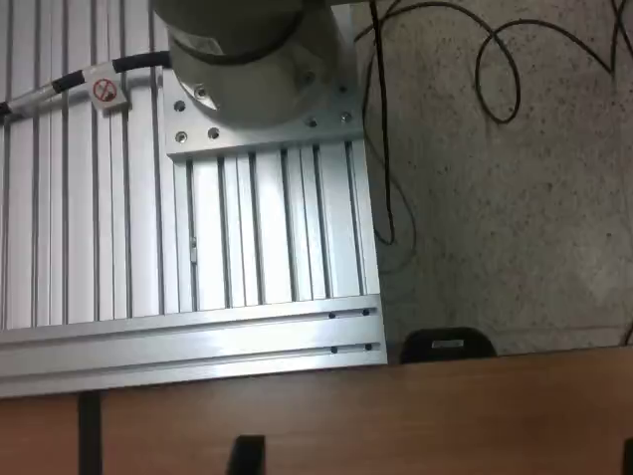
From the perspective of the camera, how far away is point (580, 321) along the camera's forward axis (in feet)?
4.381

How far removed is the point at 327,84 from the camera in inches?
21.80

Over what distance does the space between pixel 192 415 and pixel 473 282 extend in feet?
3.031

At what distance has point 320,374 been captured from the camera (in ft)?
1.885

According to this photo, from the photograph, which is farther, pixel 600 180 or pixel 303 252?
pixel 600 180

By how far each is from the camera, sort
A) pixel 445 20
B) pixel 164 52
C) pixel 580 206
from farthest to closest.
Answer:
pixel 445 20, pixel 580 206, pixel 164 52

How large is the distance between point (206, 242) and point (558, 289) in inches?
40.25

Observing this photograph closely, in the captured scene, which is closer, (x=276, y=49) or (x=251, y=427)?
(x=276, y=49)

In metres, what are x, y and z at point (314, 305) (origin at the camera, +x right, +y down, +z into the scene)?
(-0.002, 0.060, 0.534)

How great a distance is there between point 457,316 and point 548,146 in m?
0.446

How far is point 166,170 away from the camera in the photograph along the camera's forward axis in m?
0.576

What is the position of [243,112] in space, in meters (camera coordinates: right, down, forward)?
(-0.063, -0.108, 0.522)

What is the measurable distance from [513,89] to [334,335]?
3.641 ft

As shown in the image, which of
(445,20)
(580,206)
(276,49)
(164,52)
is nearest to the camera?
(276,49)

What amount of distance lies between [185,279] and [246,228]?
0.072 meters

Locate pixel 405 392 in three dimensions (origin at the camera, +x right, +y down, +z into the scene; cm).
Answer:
(8.2, 14.3, 56.3)

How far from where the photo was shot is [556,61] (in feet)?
4.756

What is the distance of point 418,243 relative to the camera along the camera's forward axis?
1.402 metres

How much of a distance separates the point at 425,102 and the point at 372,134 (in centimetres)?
15.2

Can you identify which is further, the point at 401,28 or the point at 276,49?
the point at 401,28

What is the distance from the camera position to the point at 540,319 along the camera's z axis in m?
1.343

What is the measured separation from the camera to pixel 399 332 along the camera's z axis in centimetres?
136.9

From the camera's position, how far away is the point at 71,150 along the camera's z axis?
592 millimetres
